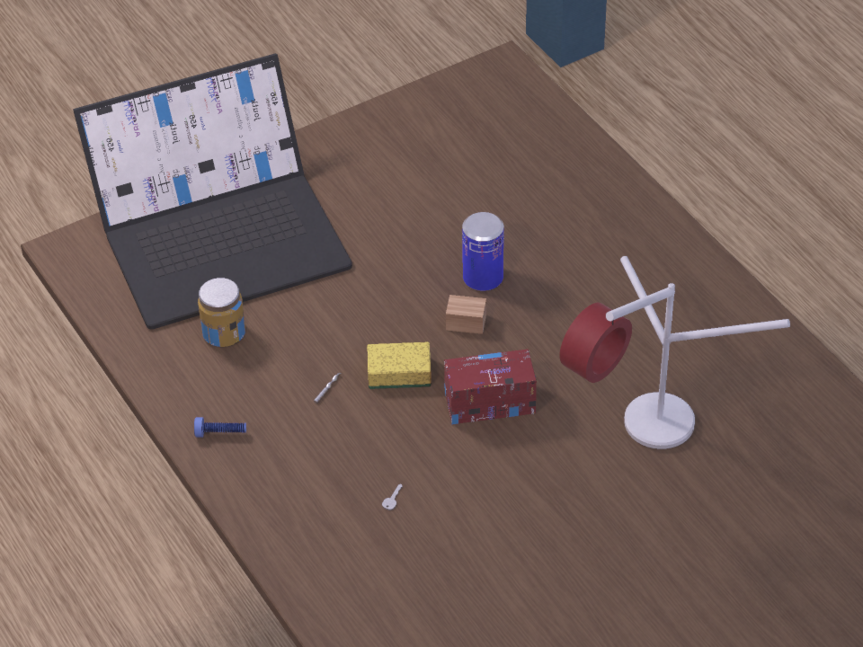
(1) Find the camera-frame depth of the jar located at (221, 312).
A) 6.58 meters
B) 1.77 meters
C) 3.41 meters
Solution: C
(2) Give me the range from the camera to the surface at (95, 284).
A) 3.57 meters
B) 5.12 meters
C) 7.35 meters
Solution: A
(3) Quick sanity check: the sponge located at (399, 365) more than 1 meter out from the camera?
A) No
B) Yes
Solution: B
